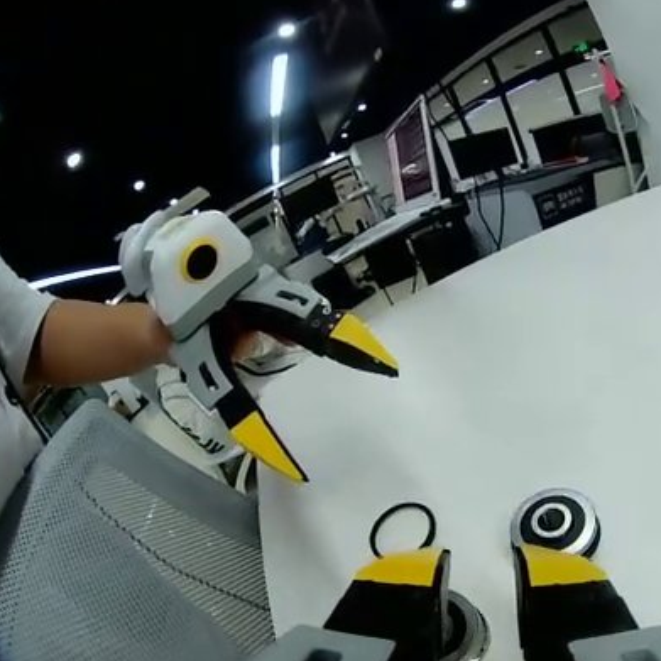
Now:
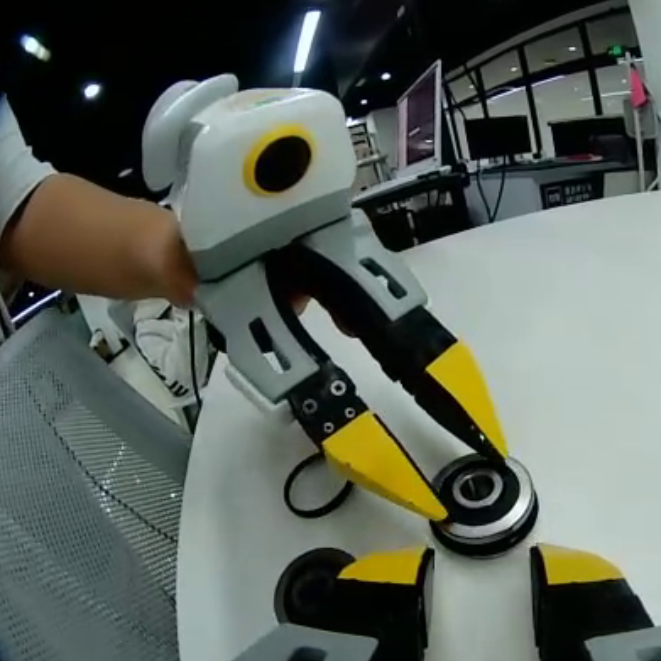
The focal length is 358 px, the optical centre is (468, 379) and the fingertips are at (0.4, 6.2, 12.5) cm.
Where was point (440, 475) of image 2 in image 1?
[518, 512]
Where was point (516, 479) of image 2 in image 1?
[580, 508]
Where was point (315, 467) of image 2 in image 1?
[396, 517]
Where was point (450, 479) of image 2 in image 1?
[528, 514]
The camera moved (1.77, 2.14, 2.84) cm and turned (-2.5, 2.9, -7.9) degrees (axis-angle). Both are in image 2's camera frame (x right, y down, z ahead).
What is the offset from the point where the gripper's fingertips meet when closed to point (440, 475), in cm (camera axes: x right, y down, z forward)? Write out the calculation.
Same point in image 1: (518, 512)
Lens distortion: small
Without the rotation = (518, 512) rotated by (2.5, -2.9, 7.9) degrees = (482, 498)
Shift in x = 482 - 440 = 42 px
Pixels from centre = 482 - 468 = 14 px
Depth = (focal length × move right - pixels from centre × move ahead) / shift = (358 × 1.77 - 14 × 2.84) / 42 = (633.66 - 39.76) / 42 = 593.9 / 42 = 14.1 cm
Right of the camera = (x - centre x) × depth / focal length = (440 - 468) × 14.1 / 358 = -1.1 cm
Down from the camera = (y - centre y) × depth / focal length = (475 - 379) × 14.1 / 358 = 3.8 cm
From the fingertips = (right, down, depth) - fingertips = (-1.1, 3.8, 14.1) - (0.4, 6.2, 12.5) = (-1.5, -2.4, 1.6) cm
Between the fingers? no
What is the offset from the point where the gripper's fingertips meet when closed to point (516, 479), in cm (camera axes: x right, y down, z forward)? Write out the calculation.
Same point in image 1: (580, 508)
Lens distortion: too large to triangulate
Depth ≈ 13.1 cm
Right of the camera = (x - centre x) × depth / focal length = (516 - 468) × 13.1 / 358 = 1.8 cm
Down from the camera = (y - centre y) × depth / focal length = (479 - 379) × 13.1 / 358 = 3.7 cm
From the fingertips = (right, down, depth) - fingertips = (1.8, 3.7, 13.1) - (0.4, 6.2, 12.5) = (1.4, -2.5, 0.6) cm
Between the fingers? no
